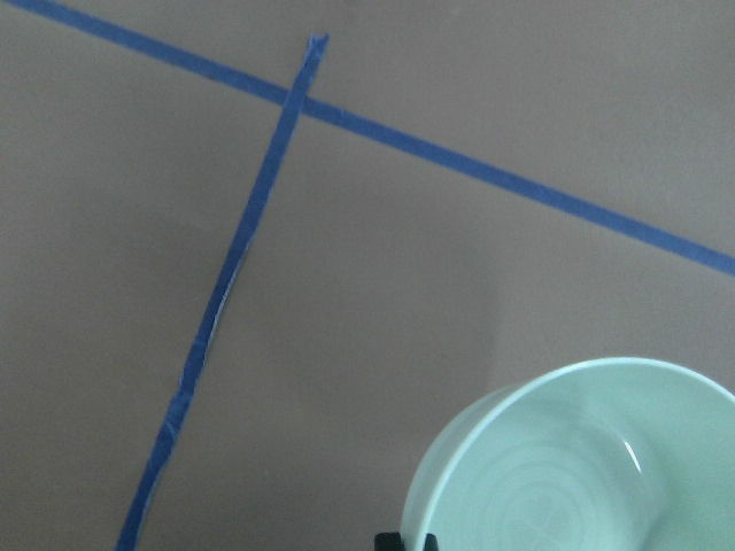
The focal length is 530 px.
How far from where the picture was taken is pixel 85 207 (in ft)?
0.960

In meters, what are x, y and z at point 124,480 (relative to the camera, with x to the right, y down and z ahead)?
(-0.126, 0.105, 0.276)

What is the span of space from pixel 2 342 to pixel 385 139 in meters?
0.234

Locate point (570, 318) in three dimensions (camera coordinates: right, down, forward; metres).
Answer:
(0.114, 0.022, 0.301)

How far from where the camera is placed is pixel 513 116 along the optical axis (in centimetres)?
31.2

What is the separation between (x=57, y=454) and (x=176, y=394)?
0.067m

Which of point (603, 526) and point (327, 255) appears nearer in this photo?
point (603, 526)

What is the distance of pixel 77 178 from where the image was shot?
294 mm

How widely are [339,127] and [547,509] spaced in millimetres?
220

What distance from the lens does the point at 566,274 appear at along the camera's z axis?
304mm

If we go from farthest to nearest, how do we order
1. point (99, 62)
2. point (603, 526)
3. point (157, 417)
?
1. point (99, 62)
2. point (157, 417)
3. point (603, 526)

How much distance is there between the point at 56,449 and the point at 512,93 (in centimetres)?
31.8

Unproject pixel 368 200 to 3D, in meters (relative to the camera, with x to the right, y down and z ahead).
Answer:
(0.000, -0.044, 0.301)

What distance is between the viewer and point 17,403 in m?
0.278

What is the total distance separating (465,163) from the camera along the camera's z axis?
1.001 feet

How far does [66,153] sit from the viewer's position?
296 mm

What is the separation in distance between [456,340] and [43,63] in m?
0.281

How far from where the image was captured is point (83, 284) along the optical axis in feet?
0.943

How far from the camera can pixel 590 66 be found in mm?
318

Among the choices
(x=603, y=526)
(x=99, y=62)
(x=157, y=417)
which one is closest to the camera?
(x=603, y=526)

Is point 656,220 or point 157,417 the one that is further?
point 656,220

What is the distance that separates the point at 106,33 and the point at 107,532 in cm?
27.2

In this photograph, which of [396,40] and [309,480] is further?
[396,40]
